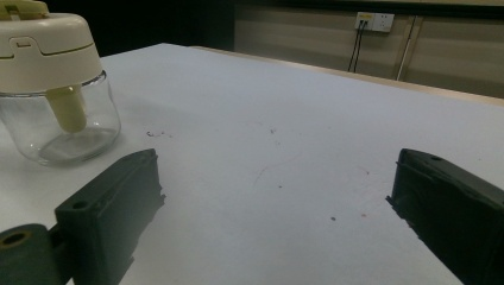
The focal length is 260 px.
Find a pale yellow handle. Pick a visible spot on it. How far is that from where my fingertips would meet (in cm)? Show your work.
Where the fingertips would meet: pixel (272, 157), depth ≈ 11.2 cm
Pale yellow handle: pixel (63, 97), depth ≈ 20.6 cm
Forward = object depth - fingertip depth = 20.6 - 11.2 = 9.4 cm
Right of the fingertips ≈ -16.0 cm
Down from the fingertips ≈ -4.2 cm
Straight-line distance = √(forward² + right² + down²) = √(9.4² + (-16.0)² + (-4.2)²) = 19.0 cm
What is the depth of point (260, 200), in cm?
19.3
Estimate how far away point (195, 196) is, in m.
0.20
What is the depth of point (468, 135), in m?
0.27
